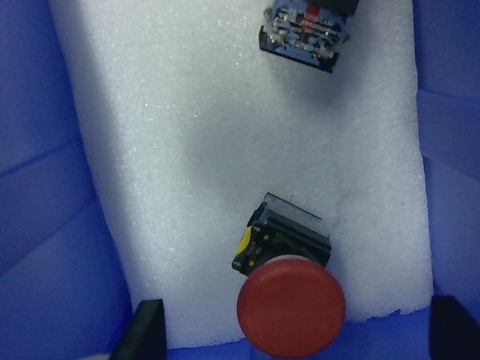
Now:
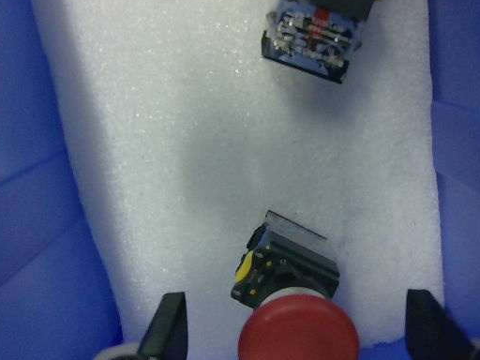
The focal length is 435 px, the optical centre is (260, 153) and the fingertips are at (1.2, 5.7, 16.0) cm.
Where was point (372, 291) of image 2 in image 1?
[365, 268]
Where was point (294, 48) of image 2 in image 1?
[289, 41]
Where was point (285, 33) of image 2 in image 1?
[280, 27]
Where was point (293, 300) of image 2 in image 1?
[285, 263]
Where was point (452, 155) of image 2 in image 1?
[438, 139]
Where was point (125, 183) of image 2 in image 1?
[134, 168]
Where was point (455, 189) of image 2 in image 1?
[441, 172]
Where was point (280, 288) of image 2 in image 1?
[275, 256]
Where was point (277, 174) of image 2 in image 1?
[275, 159]
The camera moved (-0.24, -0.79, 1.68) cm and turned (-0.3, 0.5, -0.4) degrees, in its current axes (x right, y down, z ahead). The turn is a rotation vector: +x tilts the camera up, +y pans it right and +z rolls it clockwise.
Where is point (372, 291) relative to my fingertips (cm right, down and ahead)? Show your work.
Same point in image 1: (365, 268)
Lens distortion: small
Corrected for the turn = (365, 268) rotated by (0.3, -0.5, 0.4) degrees = (360, 266)
Disparity in y = 266 - 291 = -25 px
Pixels from centre = 266 - 153 = 113 px
Depth = (focal length * move down - pixels from centre * move ahead) / disparity = (435 * (-0.79) - 113 * 1.68) / (-25) = (-343.65 - 189.84) / (-25) = -533.49 / (-25) = 21.3 cm
Right of the camera = (x - centre x) * depth / focal length = (372 - 260) * 21.3 / 435 = 5.5 cm
Down from the camera = (y - centre y) * depth / focal length = (291 - 153) * 21.3 / 435 = 6.8 cm
Offset = (right, down, depth) - fingertips = (5.5, 6.8, 21.3) - (1.2, 5.7, 16.0) = (4.3, 1.1, 5.3) cm
Between the fingers? no
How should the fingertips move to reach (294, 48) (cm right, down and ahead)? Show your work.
Same point in image 1: (289, 41)
Lens distortion: small
Corrected for the turn = (289, 41) rotated by (0.3, -0.5, 0.4) degrees = (286, 39)
Disparity in y = 39 - 48 = -9 px, too small to triangulate
Depth by eye ~ 16.2 cm
Right of the camera = (x - centre x) * depth / focal length = (294 - 260) * 16.2 / 435 = 1.3 cm
Down from the camera = (y - centre y) * depth / focal length = (48 - 153) * 16.2 / 435 = -3.9 cm
Offset = (right, down, depth) - fingertips = (1.3, -3.9, 16.2) - (1.2, 5.7, 16.0) = (0.1, -9.6, 0.2) cm
Between the fingers? no
